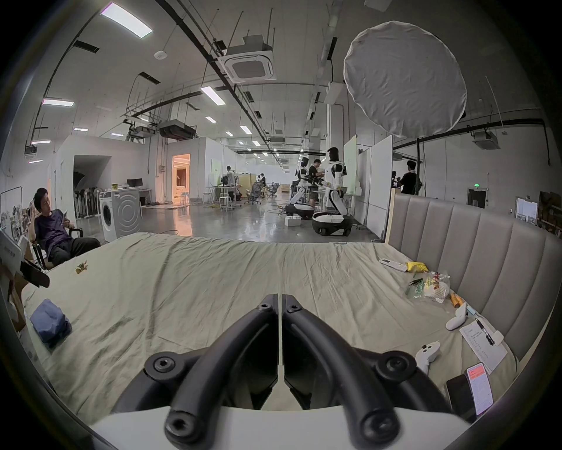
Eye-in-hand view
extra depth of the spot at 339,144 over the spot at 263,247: 4.35 m.
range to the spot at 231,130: 6.74 m.
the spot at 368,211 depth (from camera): 3.19 m.
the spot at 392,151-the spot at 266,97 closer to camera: The spot at 392,151.
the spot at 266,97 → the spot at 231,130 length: 2.26 m.
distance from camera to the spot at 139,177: 5.35 m.
